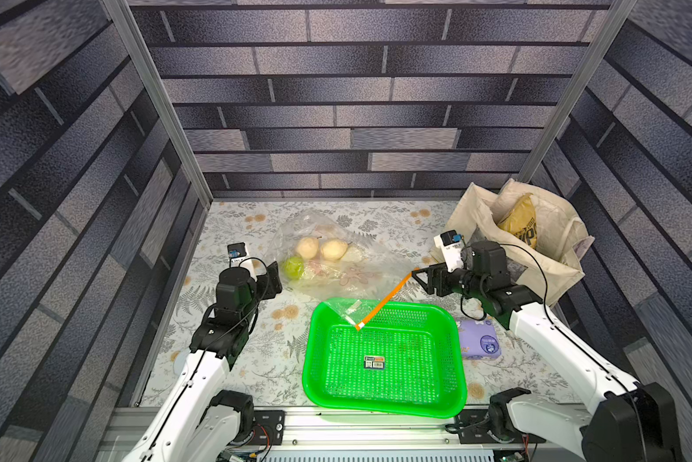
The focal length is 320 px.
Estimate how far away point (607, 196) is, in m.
0.82
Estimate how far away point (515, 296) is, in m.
0.59
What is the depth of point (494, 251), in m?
0.63
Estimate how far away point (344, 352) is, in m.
0.87
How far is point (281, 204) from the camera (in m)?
1.23
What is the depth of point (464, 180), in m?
1.21
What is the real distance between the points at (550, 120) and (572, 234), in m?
0.41
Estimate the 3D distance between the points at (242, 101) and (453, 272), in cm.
77.3
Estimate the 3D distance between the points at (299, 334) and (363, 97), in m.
0.72
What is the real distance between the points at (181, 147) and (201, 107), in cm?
16.0
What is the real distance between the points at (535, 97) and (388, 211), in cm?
57.9
